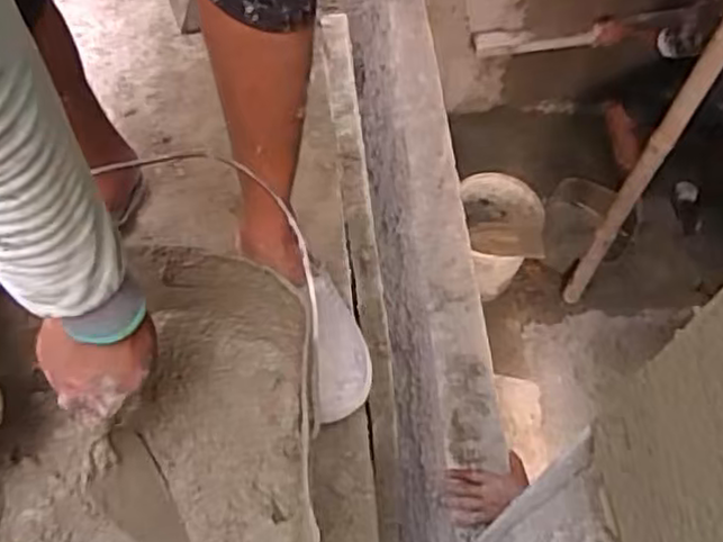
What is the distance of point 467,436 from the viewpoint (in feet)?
4.82

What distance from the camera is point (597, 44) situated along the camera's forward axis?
2406 millimetres

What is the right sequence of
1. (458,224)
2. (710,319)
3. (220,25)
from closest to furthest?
(710,319) < (220,25) < (458,224)

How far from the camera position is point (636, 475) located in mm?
611

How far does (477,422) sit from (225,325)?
32.84 inches

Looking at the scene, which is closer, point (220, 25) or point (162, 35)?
point (220, 25)

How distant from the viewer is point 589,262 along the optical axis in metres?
2.43

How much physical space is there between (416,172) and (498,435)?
2.050 ft

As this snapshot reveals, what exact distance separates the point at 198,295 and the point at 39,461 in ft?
0.69

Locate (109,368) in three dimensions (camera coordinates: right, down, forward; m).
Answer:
(-0.188, 0.072, 0.553)

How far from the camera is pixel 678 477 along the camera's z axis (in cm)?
54.8

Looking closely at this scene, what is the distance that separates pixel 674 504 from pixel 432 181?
48.56 inches

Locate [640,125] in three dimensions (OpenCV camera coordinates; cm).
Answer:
(90.8, -47.9, 252.7)

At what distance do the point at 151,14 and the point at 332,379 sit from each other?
2.121 ft

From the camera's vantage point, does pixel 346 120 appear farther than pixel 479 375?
No

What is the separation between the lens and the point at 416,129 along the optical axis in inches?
71.23

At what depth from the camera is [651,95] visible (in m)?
2.46

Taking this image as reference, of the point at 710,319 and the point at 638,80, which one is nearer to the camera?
the point at 710,319

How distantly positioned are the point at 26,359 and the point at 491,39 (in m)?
2.04

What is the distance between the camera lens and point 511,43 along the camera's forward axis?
96.24 inches

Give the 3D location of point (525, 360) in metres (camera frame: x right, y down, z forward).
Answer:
(0.518, 0.283, 2.450)

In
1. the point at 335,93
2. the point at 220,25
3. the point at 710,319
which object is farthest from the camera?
the point at 335,93

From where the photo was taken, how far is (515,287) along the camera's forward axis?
2605 mm
